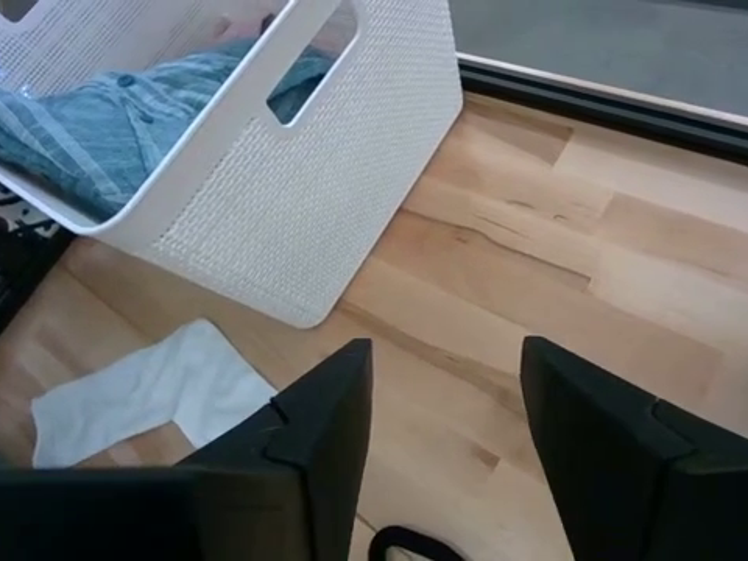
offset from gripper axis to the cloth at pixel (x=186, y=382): Left: 21.1 cm, down: 18.6 cm
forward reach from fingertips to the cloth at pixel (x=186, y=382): 29.2 cm
